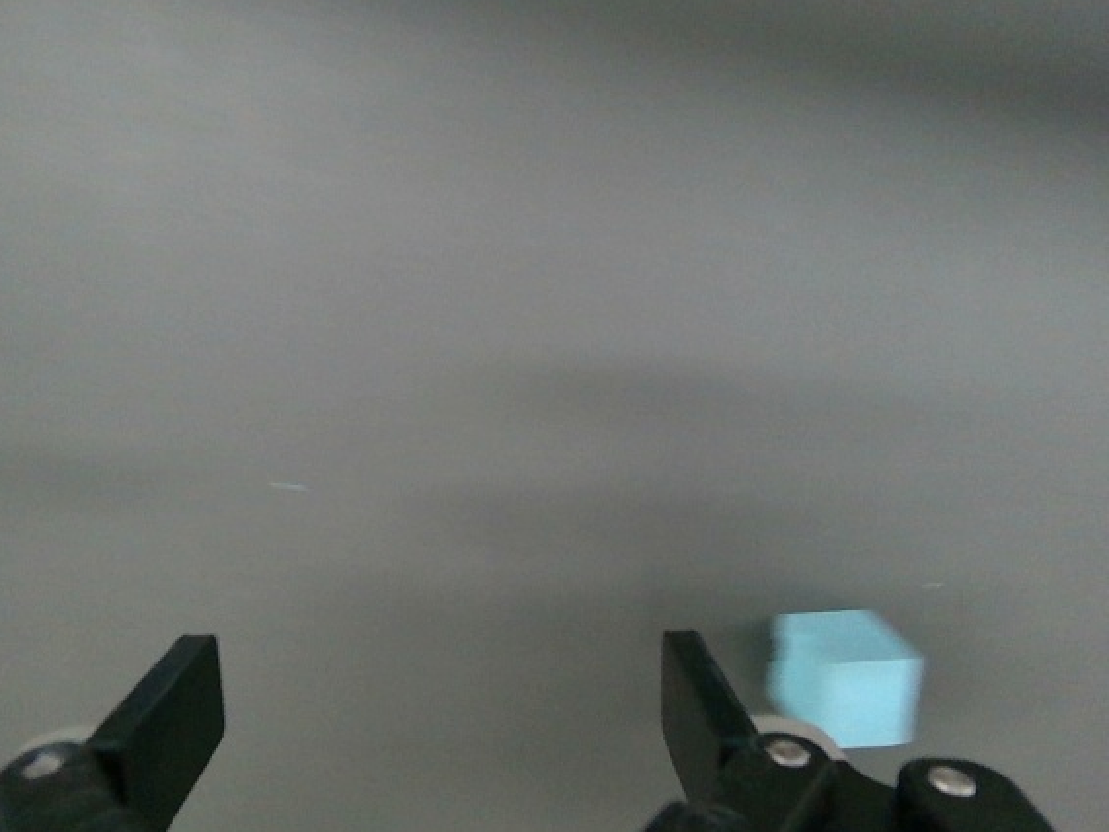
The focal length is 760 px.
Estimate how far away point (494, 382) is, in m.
0.450
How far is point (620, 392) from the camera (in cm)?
45.7
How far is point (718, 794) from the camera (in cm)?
9.8
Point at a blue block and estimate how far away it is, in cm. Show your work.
Position in the image: (846, 675)
Edges: (845, 610), (845, 747)
Apparent size = 747 - 610 = 137 px
Actual size ~ 8.5 cm
Depth = focal length * actual size / apparent size = 760 * 8.5 / 137 = 47.2 cm
